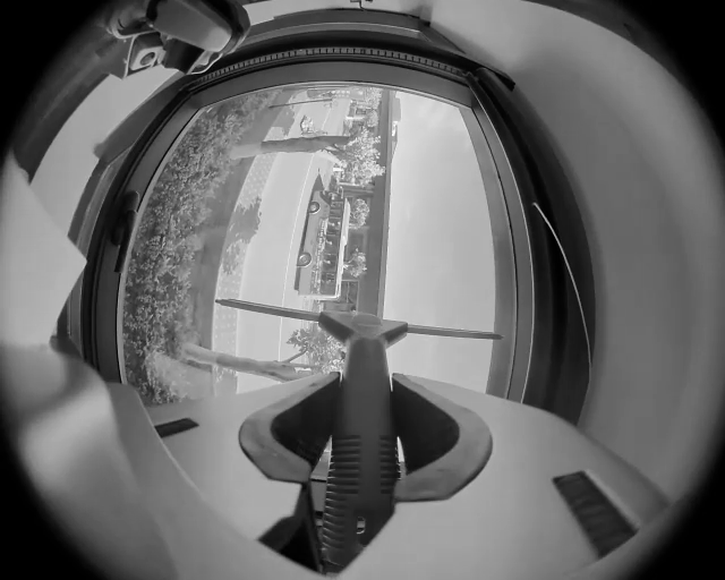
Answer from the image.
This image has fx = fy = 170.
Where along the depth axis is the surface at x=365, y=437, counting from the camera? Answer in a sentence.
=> The surface at x=365, y=437 is at a depth of 7.3 centimetres.
